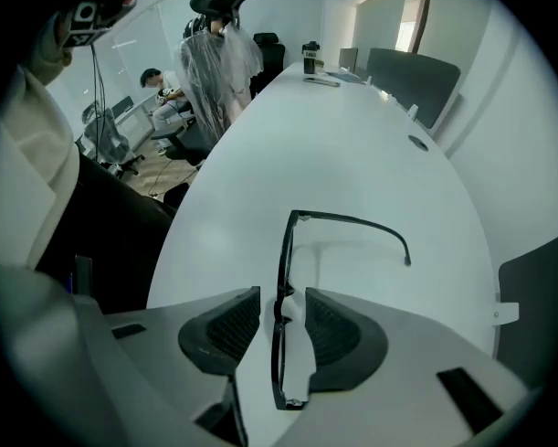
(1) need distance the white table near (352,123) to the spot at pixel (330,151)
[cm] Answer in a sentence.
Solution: The spot at pixel (330,151) lies at a distance from the white table near (352,123) of about 15.4 centimetres.
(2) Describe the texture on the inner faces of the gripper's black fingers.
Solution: The inner faces have a ridged, textured surface.
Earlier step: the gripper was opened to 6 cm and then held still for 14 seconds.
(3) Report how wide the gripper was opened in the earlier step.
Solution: 6 cm
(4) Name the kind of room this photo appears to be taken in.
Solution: An office or lab
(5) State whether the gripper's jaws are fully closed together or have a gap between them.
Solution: A gap between them
